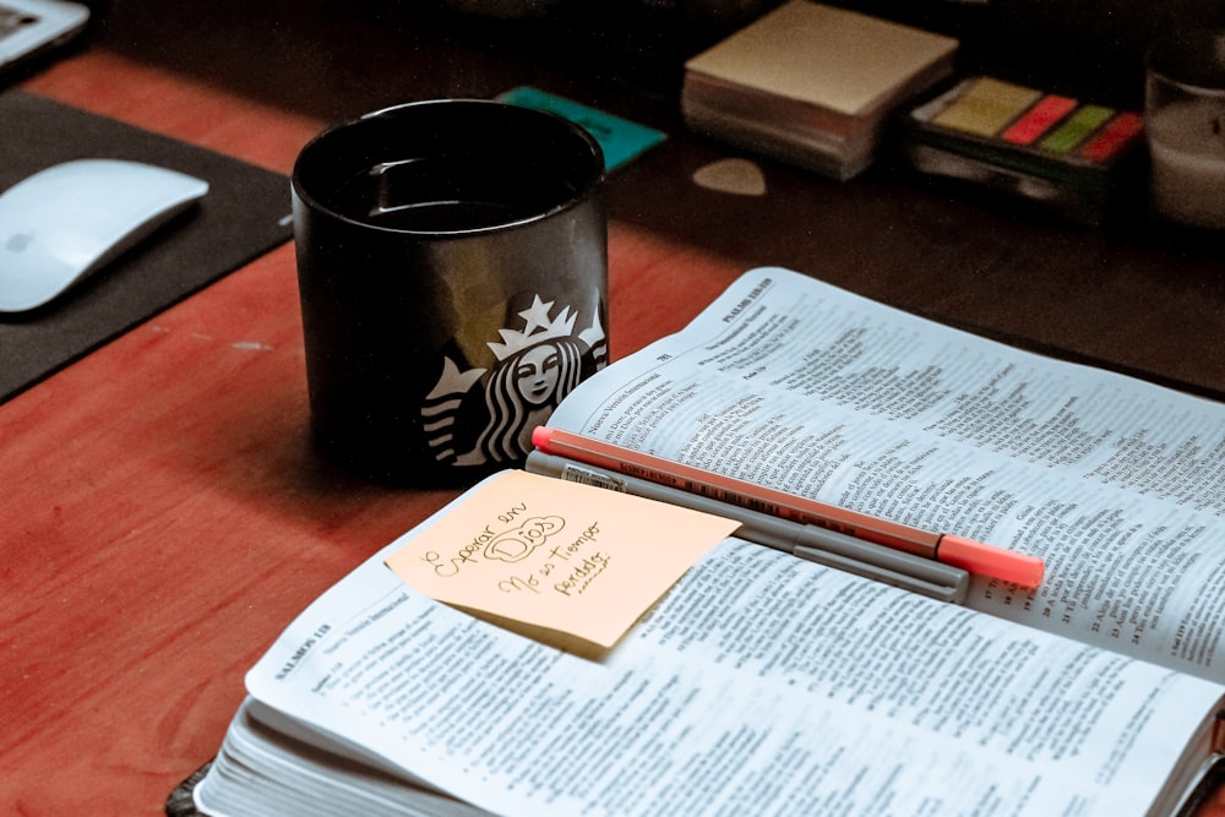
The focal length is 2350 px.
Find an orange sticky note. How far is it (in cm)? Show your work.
Pixel: (556, 557)
Endpoints: (387, 560), (738, 526)
Size in the image = √((738 − 387)² + (560 − 526)²) = 353 px
Actual size ≈ 9.4 cm
Distance from the camera = focal length × actual size ÷ size in the image = 2350 × 9.4 ÷ 353 = 62.6 cm
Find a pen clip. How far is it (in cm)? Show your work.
Pixel: (892, 568)
Endpoints: (795, 545), (969, 587)
Size in the image = √((969 − 795)² + (587 − 545)²) = 179 px
Actual size ≈ 4.8 cm
Distance from the camera = focal length × actual size ÷ size in the image = 2350 × 4.8 ÷ 179 = 63.0 cm
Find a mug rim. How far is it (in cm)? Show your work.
Pixel: (456, 102)
Endpoints: (294, 168), (603, 161)
Size in the image = √((603 − 294)² + (168 − 161)²) = 309 px
Actual size ≈ 9.1 cm
Distance from the camera = focal length × actual size ÷ size in the image = 2350 × 9.1 ÷ 309 = 69.2 cm
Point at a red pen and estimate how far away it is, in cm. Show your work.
Pixel: (796, 507)
Endpoints: (532, 434), (1043, 573)
Size in the image = √((1043 − 532)² + (573 − 434)²) = 530 px
Actual size ≈ 14.5 cm
Distance from the camera = focal length × actual size ÷ size in the image = 2350 × 14.5 ÷ 530 = 64.3 cm
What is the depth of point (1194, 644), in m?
0.598
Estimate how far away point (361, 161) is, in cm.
71.7
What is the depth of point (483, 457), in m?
0.692
